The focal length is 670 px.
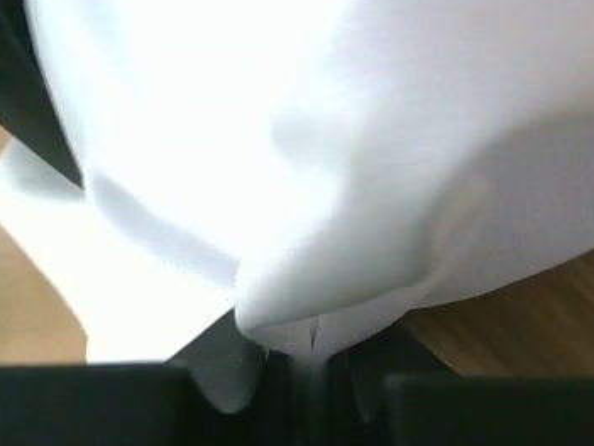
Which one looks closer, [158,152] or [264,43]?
[264,43]

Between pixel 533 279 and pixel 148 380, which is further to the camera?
pixel 533 279

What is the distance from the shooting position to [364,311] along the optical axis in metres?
0.10

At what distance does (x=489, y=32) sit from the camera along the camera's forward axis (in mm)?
94

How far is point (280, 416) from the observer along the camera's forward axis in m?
0.09

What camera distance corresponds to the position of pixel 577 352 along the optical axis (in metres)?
0.11

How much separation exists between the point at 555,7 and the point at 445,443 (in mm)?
75

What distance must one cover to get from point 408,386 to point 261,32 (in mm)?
97

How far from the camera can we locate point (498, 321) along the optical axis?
0.12 metres

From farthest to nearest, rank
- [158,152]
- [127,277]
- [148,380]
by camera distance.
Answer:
1. [127,277]
2. [158,152]
3. [148,380]

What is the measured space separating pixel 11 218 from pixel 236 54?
0.16 meters

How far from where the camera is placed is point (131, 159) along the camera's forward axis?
17.5 centimetres

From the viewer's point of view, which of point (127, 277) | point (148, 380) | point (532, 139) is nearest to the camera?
point (148, 380)

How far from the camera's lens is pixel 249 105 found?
133mm

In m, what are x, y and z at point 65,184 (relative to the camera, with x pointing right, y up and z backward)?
(-0.080, 0.013, -0.231)

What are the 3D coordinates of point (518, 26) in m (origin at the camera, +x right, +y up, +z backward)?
(0.032, 0.028, -0.093)

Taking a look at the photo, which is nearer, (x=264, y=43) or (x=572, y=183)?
(x=572, y=183)

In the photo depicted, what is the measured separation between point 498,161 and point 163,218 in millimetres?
101

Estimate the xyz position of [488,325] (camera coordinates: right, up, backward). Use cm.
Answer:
(3.5, -1.9, -12.1)

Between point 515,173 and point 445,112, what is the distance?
1.3 cm

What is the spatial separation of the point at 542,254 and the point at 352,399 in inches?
1.82

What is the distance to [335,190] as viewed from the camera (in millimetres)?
101

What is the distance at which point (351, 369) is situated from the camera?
0.09 meters
